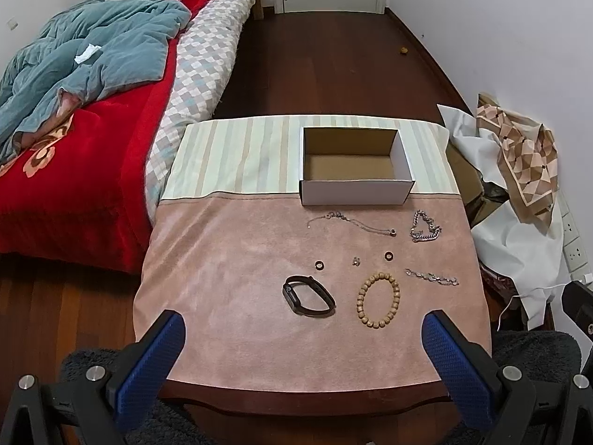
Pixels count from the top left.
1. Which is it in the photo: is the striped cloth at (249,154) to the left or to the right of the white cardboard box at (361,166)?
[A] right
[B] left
[B]
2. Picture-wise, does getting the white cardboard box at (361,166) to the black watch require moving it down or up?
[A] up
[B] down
[B]
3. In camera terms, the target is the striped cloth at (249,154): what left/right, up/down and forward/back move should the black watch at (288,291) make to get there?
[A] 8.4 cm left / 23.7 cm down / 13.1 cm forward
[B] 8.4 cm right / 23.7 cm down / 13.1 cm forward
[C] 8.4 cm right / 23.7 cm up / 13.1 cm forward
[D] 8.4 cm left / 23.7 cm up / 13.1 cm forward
[D]
